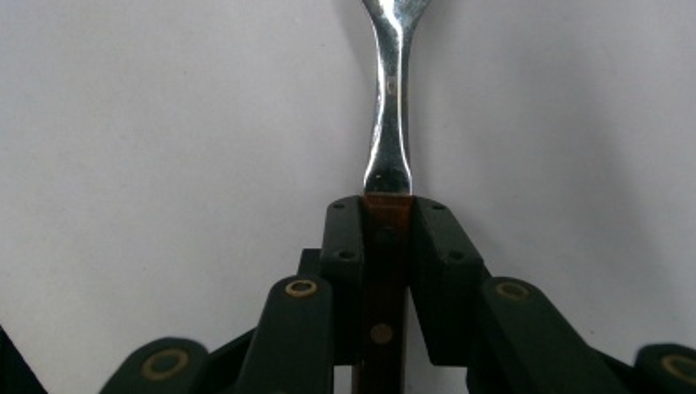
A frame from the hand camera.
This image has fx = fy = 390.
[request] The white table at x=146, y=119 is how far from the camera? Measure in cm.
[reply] 11.1 centimetres.
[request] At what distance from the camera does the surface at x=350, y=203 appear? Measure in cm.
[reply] 9.0 centimetres.
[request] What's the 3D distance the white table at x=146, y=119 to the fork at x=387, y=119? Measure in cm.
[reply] 7.2 centimetres.
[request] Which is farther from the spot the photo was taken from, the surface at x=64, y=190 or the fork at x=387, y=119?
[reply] The surface at x=64, y=190.
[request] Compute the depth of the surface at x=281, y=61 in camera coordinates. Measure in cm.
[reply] 10.8 centimetres.
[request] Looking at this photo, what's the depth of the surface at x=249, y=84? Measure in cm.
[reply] 10.9 centimetres.
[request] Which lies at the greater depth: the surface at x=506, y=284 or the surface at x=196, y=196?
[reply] The surface at x=196, y=196.
